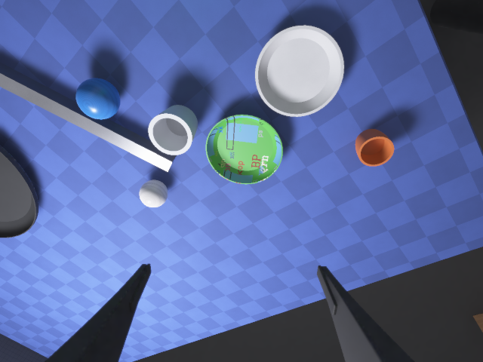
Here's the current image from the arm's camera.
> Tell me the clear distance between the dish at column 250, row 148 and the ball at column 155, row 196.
about 0.075 m
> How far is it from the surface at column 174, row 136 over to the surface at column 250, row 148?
about 0.091 m
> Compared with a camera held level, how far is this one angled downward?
about 56 deg
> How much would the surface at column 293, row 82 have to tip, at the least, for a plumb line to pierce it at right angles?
about 0 deg
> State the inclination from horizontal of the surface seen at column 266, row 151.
about 0 deg
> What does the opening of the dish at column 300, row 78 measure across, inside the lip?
about 0.079 m
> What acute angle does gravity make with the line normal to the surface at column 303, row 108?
about 53 deg
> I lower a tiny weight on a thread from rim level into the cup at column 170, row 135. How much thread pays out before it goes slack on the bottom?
about 0.034 m
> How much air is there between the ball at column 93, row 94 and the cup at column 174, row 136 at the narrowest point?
about 0.042 m
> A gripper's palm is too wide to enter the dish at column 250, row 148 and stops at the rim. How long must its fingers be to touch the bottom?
about 0.014 m
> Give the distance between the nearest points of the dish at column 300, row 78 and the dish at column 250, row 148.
about 0.014 m
